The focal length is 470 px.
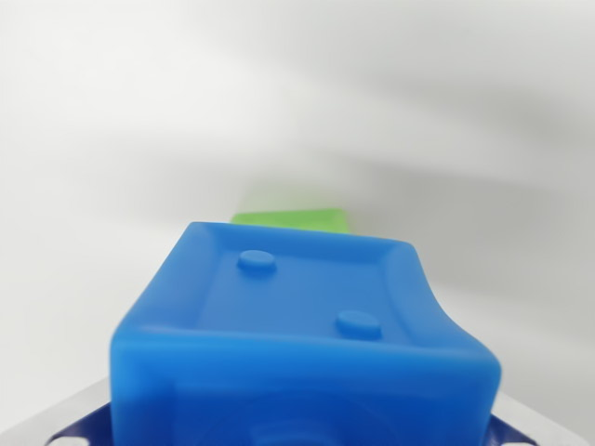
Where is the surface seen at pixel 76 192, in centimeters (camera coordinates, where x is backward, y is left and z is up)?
(-22.7, 10.9, 1.5)

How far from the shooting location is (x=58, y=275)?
240mm

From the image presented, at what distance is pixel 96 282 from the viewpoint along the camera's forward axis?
24.1 cm

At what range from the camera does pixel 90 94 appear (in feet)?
0.701

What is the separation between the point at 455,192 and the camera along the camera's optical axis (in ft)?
0.745

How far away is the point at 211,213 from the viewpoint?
0.754 feet

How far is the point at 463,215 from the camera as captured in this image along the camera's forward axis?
23.0 cm

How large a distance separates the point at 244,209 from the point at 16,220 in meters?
0.111

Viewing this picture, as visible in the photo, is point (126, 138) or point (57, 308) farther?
point (57, 308)

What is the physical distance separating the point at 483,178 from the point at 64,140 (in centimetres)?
19.7

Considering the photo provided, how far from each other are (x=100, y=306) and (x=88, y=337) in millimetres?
20

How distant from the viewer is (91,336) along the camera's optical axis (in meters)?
0.250

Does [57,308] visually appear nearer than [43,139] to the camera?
No

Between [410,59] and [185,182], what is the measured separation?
0.118 metres

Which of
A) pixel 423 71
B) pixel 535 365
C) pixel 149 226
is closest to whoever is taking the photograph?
pixel 423 71

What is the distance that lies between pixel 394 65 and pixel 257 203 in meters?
0.089

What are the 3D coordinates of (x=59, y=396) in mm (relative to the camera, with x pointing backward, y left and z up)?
(-261, 135, -95)

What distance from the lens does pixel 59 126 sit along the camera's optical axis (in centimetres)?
21.8

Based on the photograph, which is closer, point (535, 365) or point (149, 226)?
point (149, 226)

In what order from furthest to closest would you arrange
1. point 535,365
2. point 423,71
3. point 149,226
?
point 535,365 > point 149,226 > point 423,71

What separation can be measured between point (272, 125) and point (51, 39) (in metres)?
0.103

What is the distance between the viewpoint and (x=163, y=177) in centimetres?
22.5

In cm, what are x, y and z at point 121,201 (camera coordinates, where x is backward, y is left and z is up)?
(-22.8, 8.9, 1.1)
